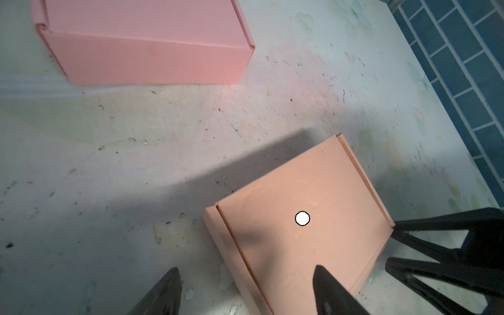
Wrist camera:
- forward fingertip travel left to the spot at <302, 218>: 44mm
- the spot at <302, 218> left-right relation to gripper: right
